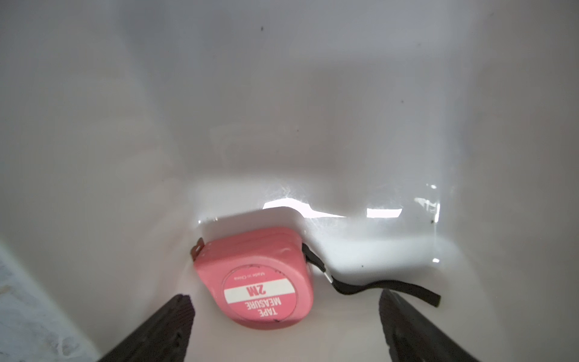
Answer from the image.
How close are the fingertips to the pink tape measure, distance-wise? Use centimeters.
=> 2.2 centimeters
